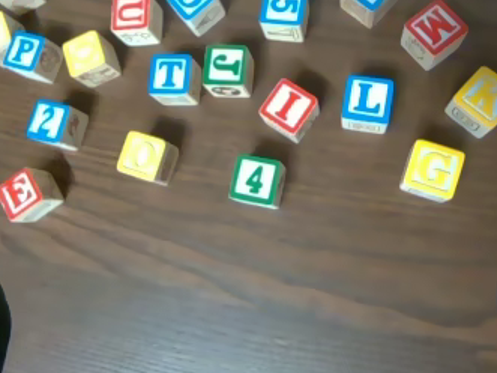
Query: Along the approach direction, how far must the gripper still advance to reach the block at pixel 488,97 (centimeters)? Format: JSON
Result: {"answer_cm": 21.1}
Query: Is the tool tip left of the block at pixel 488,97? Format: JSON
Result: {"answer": true}
